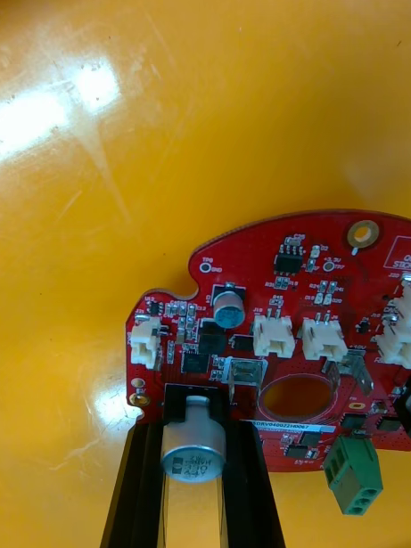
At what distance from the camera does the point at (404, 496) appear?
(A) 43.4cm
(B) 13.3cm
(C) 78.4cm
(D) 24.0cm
(B) 13.3cm
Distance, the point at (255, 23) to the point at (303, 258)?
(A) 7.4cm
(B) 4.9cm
(B) 4.9cm
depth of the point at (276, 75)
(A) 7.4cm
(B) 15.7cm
(A) 7.4cm
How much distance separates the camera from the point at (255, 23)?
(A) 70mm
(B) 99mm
(A) 70mm
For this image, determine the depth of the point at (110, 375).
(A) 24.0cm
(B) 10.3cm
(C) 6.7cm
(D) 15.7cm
(B) 10.3cm
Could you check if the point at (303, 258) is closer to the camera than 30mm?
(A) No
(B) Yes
(A) No
